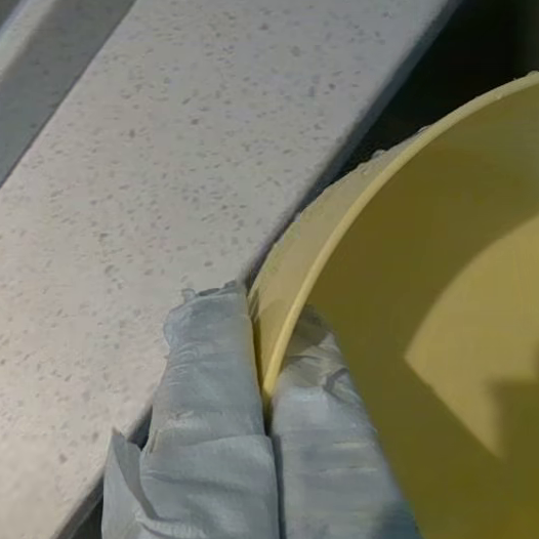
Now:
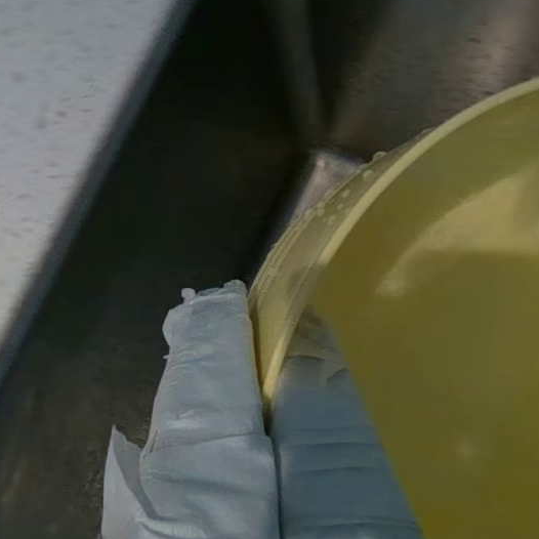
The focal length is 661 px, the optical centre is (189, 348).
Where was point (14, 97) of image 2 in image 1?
[290, 68]
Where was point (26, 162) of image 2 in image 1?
[293, 123]
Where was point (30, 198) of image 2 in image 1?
[293, 154]
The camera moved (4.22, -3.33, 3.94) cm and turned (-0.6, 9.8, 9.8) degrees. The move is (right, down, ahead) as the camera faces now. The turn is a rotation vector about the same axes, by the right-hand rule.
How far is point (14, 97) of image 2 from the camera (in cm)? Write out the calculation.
In image 1: (290, 68)
Lens distortion: small
Corrected for the turn = (290, 68) rotated by (0.6, -9.8, -9.8) degrees = (127, 58)
Disparity in x = 127 - 14 = 113 px
Pixels from centre = 127 - 189 = -62 px
Depth = (focal length × move right - pixels from centre × move ahead) / disparity = (661 × 4.22 - (-62) × 3.94) / 113 = (2789.42 - (-244.28)) / 113 = 3033.7 / 113 = 26.8 cm
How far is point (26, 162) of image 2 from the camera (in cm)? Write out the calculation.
In image 1: (293, 123)
Lens distortion: small
Corrected for the turn = (293, 123) rotated by (0.6, -9.8, -9.8) degrees = (140, 112)
Disparity in x = 140 - 26 = 114 px
Pixels from centre = 140 - 189 = -49 px
Depth = (focal length × move right - pixels from centre × move ahead) / disparity = (661 × 4.22 - (-49) × 3.94) / 114 = (2789.42 - (-193.06)) / 114 = 2982.48 / 114 = 26.2 cm
